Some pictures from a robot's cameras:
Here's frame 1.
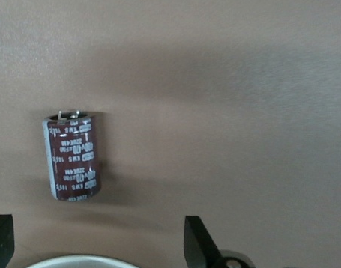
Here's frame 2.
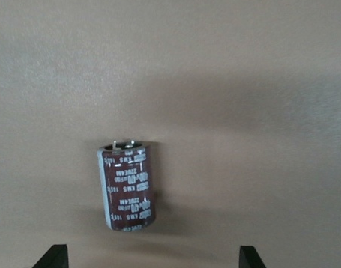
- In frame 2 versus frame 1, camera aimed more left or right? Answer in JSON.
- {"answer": "left"}
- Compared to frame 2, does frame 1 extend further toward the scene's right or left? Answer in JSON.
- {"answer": "right"}
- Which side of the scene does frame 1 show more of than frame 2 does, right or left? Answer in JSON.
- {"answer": "right"}
